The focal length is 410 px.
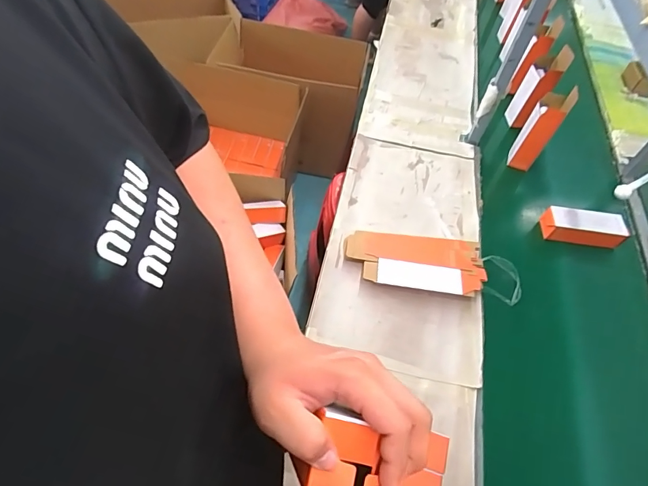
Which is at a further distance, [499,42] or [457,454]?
[499,42]

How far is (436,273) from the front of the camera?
878 mm

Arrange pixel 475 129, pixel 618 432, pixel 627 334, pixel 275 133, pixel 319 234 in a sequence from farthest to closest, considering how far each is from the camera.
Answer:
pixel 275 133 → pixel 319 234 → pixel 475 129 → pixel 627 334 → pixel 618 432

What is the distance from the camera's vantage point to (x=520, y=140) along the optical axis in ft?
3.642

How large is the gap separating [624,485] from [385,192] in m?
0.752

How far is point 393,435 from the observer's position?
0.271 metres

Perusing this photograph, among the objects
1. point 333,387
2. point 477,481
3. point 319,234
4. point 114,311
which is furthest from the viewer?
point 319,234

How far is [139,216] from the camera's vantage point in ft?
0.767

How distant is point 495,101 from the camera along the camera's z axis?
3.497 ft

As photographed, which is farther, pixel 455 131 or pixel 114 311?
pixel 455 131

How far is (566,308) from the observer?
1014 millimetres

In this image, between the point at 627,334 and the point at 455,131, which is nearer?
the point at 627,334

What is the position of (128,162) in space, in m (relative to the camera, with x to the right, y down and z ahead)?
(-0.113, -0.047, 0.239)

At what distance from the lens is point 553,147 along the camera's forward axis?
1407 millimetres

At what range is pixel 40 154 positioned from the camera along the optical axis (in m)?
0.190

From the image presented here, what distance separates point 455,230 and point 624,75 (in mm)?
964

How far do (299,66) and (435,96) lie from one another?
0.781m

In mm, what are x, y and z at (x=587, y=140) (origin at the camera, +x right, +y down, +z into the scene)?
(848, -332, 1320)

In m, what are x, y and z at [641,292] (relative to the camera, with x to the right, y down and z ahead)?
(0.734, 0.114, 0.953)

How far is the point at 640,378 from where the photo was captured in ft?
2.825

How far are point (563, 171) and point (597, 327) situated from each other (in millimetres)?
577

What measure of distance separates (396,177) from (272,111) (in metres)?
1.117

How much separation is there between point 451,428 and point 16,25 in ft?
2.652
